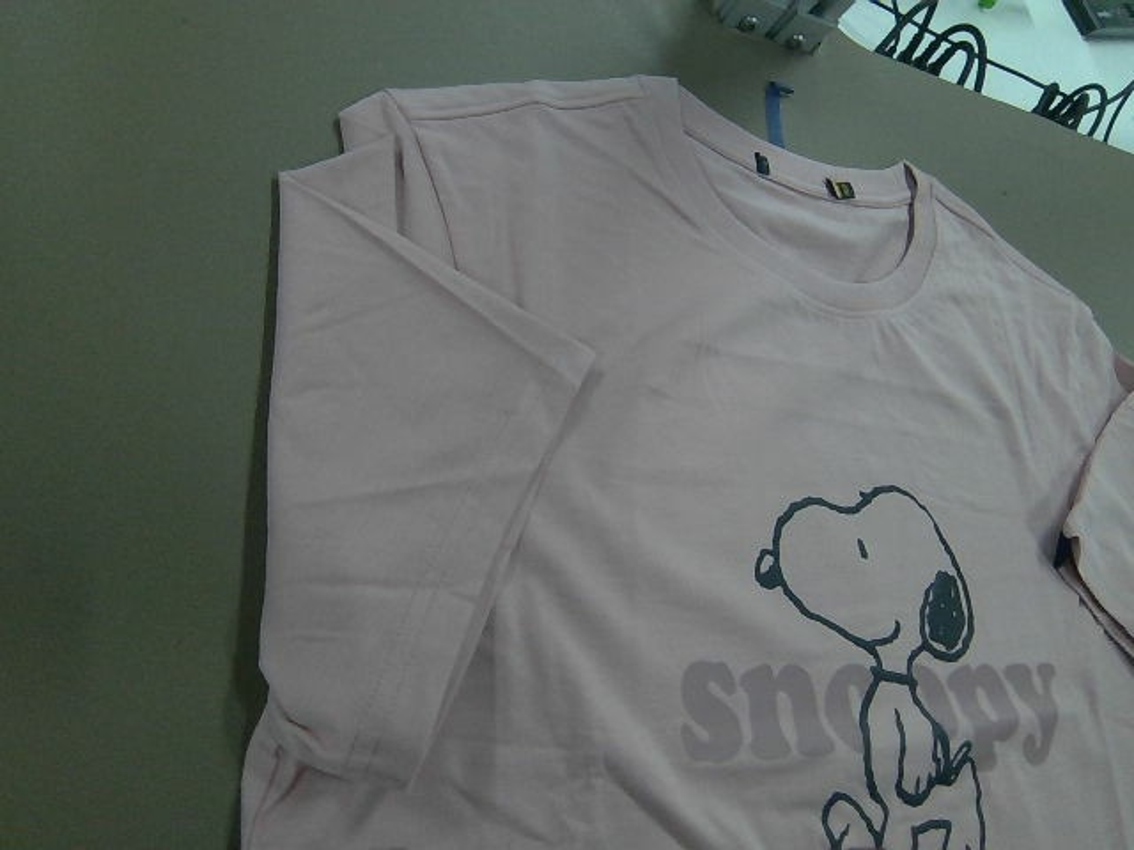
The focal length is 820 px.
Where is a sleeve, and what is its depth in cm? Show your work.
Pixel: (422, 394)
Edge pixels: (411, 777), (437, 253)
Size in the image = √((437 − 411)² + (777 − 253)²) = 525 px
True size ≈ 18.3 cm
Depth = focal length × true size ÷ size in the image = 820 × 18.3 ÷ 525 = 28.6 cm
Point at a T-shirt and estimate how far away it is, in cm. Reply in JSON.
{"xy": [683, 432], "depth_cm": 33.7}
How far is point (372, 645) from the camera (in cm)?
25.7
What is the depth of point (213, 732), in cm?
23.1
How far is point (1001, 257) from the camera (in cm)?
48.1
